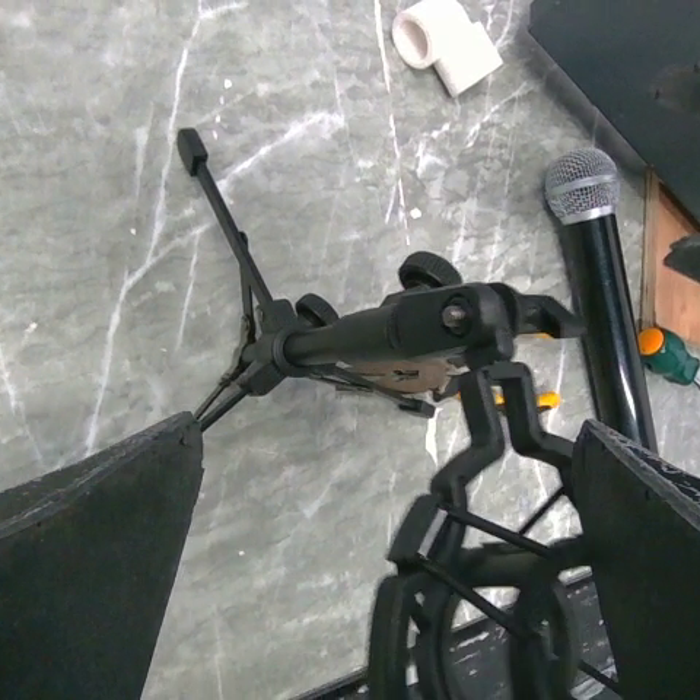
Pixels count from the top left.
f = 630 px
For an arm entering from the right edge of the camera's view, which of the microphone near (x=584, y=178) or the white pipe elbow near (x=442, y=40) is first in line?
=> the microphone
If sunlight bounced off a mirror at the white pipe elbow near (x=442, y=40) and landed on the microphone near (x=584, y=178), which way in the frame would the reflected light travel, left or right?
=> right
To drag a selection box from the center of the white pipe elbow near (x=442, y=40) to the center of the microphone near (x=584, y=178) in top-origin pixel coordinates, would the y displacement be negative or positive?
=> positive
